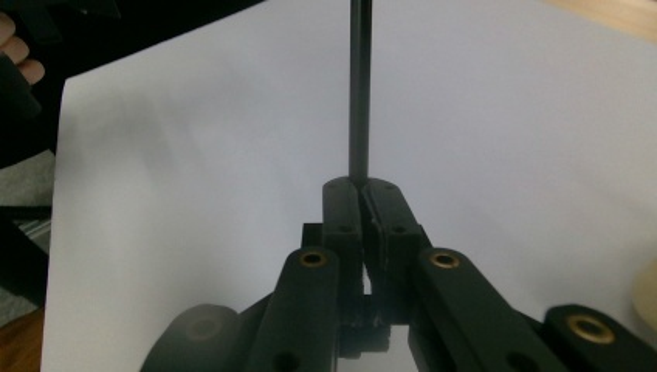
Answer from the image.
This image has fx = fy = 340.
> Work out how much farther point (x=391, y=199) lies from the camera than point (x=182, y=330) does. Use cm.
Point (x=391, y=199) is 2.9 cm farther back.
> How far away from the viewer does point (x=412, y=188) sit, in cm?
About 23.0 cm.
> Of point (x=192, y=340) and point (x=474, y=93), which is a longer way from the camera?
Point (x=474, y=93) is deeper.
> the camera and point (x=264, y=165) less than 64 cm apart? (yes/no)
yes
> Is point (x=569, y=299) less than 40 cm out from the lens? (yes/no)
yes
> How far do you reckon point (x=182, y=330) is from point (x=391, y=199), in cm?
My estimate is 5.5 cm.
